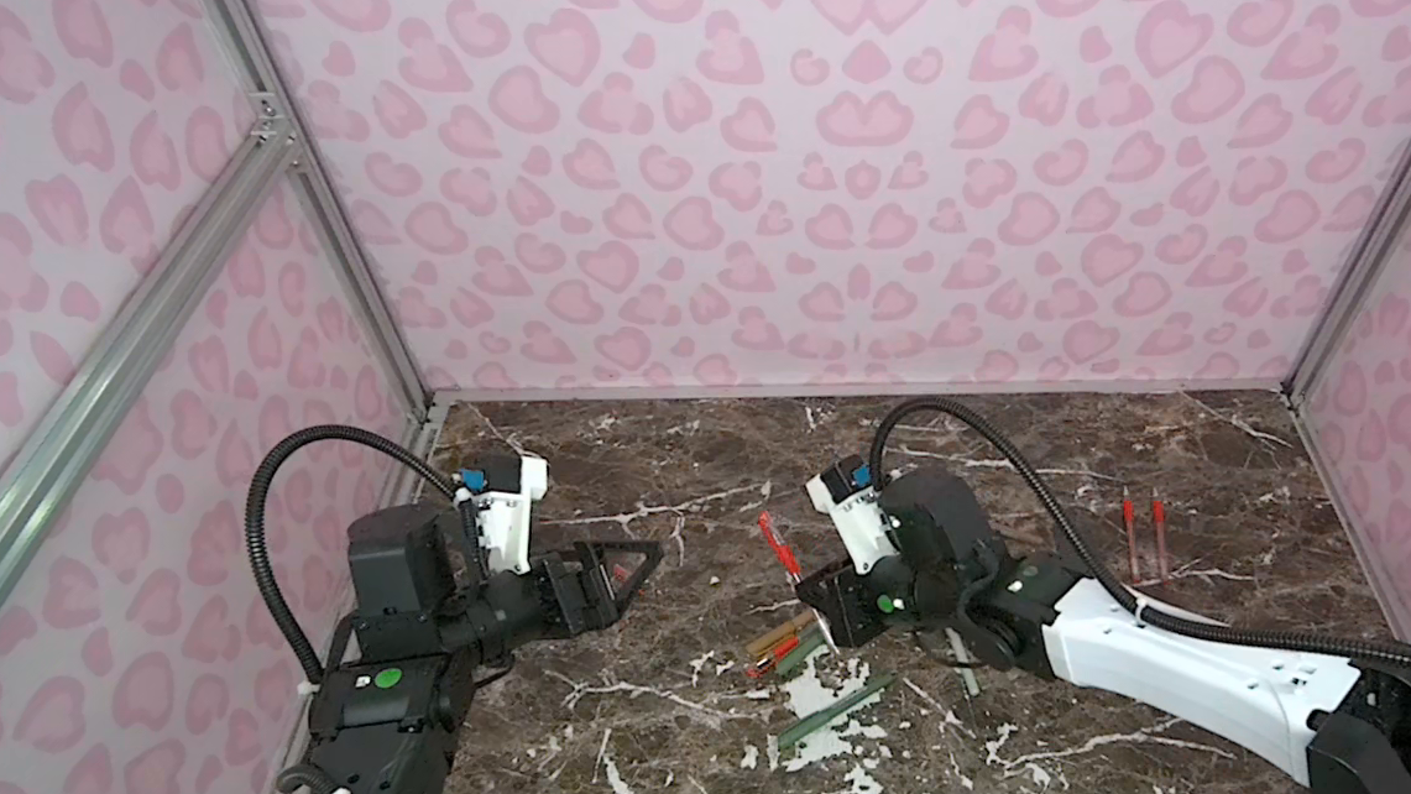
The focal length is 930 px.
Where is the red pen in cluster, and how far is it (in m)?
(762, 665), 0.972 m
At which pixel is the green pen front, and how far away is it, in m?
(882, 683), 0.960 m
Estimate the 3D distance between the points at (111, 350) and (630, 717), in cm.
54.7
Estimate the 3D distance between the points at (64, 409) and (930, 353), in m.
0.91
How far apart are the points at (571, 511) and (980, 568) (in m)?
0.60
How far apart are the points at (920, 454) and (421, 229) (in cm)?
65.3
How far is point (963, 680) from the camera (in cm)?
96.2
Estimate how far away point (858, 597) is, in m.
0.76
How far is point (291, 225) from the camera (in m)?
1.00
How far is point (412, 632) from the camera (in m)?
0.60
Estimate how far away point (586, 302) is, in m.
1.16
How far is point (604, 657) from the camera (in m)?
0.99
